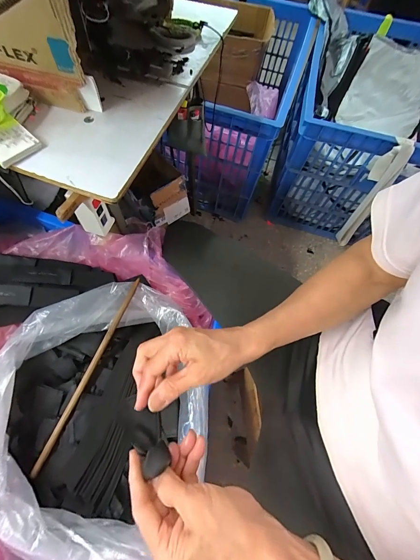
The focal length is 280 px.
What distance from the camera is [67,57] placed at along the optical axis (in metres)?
0.316

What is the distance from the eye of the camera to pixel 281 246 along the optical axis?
116.4 centimetres

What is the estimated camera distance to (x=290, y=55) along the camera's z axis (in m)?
1.254

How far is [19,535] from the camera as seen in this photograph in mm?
361

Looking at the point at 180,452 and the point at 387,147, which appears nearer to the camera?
the point at 180,452

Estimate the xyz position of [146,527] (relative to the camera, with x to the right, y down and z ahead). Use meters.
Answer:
(-0.053, 0.200, 0.255)

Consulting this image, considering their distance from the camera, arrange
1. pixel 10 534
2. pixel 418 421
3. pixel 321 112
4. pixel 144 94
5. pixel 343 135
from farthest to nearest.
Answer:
pixel 321 112, pixel 343 135, pixel 144 94, pixel 10 534, pixel 418 421

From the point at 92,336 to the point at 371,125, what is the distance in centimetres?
124.2

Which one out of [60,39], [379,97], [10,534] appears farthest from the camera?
[379,97]

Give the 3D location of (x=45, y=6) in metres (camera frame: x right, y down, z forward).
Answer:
(-0.188, -0.313, 0.266)

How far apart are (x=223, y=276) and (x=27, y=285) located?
1.264ft

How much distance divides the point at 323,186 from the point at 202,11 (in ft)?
2.112

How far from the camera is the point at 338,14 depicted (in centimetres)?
102.2

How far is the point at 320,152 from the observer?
866 mm

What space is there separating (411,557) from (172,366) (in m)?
0.285

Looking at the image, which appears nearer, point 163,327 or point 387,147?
point 163,327

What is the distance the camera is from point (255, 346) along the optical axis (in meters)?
0.315

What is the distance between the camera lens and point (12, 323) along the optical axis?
1.738 ft

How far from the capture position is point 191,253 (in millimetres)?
581

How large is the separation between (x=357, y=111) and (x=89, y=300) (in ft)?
4.050

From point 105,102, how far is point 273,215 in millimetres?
885

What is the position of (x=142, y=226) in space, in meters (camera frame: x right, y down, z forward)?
(-0.165, -0.134, 0.653)

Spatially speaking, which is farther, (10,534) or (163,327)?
(163,327)
